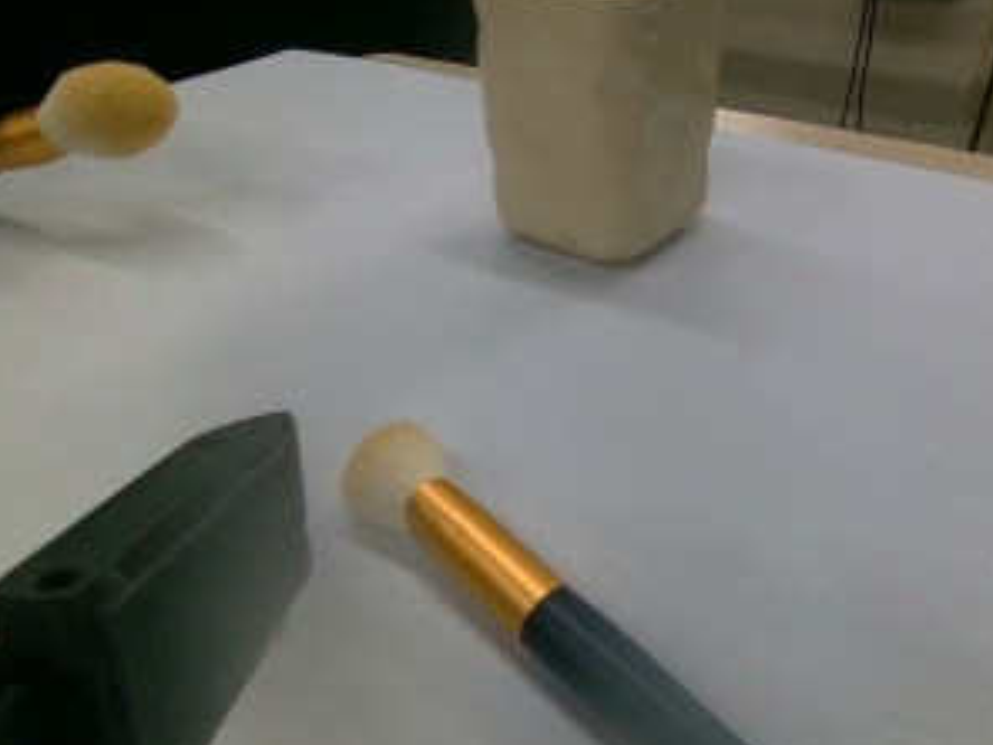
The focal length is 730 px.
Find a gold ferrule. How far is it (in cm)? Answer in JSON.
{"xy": [467, 541], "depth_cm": 17.7}
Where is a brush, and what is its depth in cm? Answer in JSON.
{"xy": [400, 491], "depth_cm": 18.7}
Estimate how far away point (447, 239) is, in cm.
34.3
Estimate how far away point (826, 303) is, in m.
0.288
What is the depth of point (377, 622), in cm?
18.0
